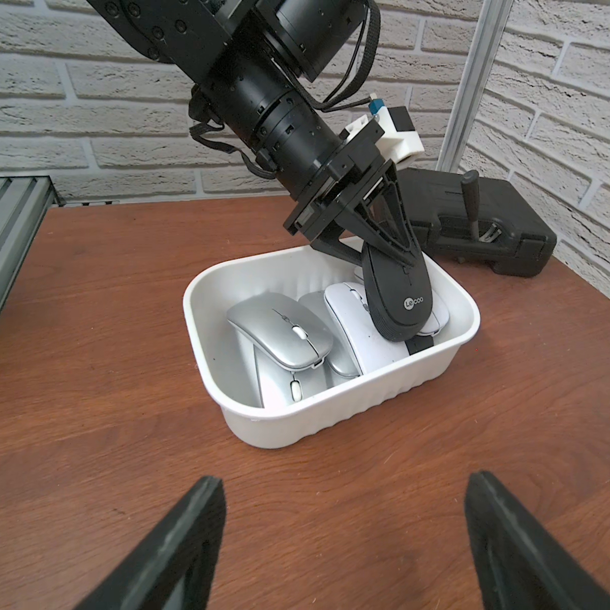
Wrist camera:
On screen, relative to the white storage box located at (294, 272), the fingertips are lower.
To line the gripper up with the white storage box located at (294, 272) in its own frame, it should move 5.7 cm left and 4.4 cm down.
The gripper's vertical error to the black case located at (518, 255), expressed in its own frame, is 6.7 cm down.
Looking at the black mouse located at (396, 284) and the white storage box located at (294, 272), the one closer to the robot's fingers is the black mouse.
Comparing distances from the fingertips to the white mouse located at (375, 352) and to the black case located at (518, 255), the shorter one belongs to the white mouse.
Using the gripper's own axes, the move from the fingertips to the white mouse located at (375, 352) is 2.3 cm right, 8.5 cm down and 18.8 cm forward.
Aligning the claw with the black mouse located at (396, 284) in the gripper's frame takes 3.9 cm right and 3.2 cm down.
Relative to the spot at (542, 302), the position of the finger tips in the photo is lower.
